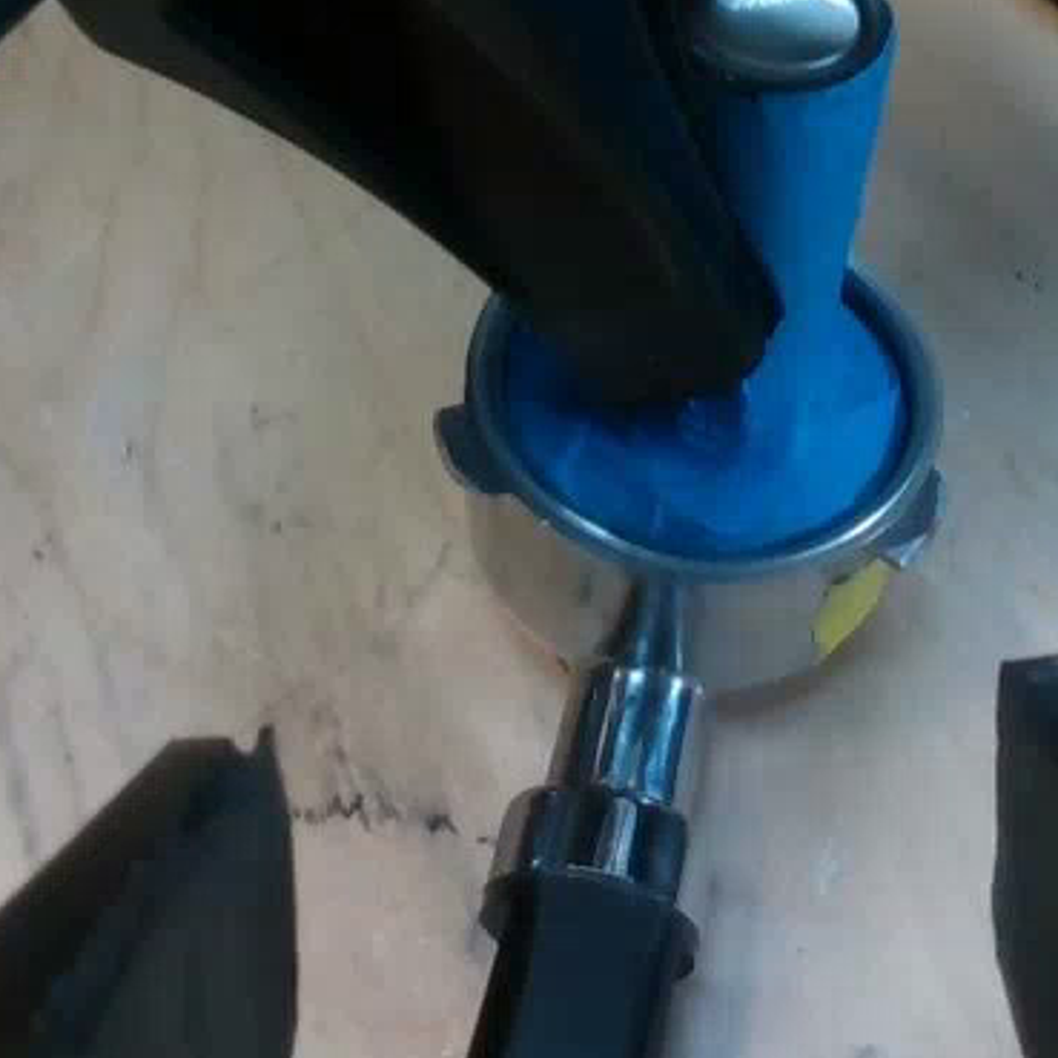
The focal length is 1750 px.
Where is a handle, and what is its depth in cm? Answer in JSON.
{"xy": [594, 947], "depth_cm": 19.4}
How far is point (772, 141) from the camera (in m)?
0.177
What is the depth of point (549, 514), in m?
0.206
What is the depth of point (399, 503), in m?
0.257
